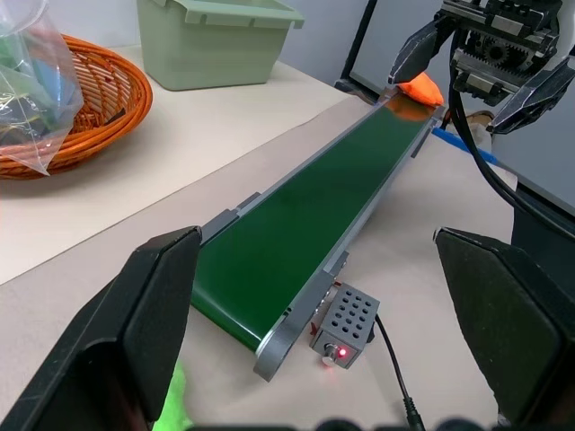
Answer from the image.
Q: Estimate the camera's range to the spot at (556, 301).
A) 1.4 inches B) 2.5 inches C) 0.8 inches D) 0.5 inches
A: B) 2.5 inches
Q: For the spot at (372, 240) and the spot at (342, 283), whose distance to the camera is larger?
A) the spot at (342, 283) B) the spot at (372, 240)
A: B) the spot at (372, 240)
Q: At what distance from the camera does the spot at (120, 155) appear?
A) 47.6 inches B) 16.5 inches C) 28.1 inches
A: B) 16.5 inches
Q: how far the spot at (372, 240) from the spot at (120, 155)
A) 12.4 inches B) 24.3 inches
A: A) 12.4 inches
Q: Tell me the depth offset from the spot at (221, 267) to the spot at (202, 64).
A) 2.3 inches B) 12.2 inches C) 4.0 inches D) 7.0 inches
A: B) 12.2 inches
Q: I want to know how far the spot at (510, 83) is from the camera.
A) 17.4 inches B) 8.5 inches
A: B) 8.5 inches
